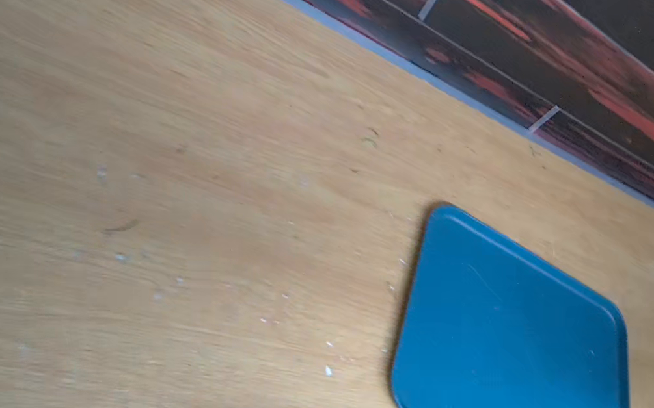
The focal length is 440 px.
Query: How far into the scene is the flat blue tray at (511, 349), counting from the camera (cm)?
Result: 41.6 cm.
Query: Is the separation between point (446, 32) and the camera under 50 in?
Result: Yes.
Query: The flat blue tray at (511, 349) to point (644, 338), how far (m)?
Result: 0.252 m.
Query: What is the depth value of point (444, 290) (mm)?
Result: 422 mm.
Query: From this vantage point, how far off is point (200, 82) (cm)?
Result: 44.0 cm.
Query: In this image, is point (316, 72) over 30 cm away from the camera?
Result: Yes.
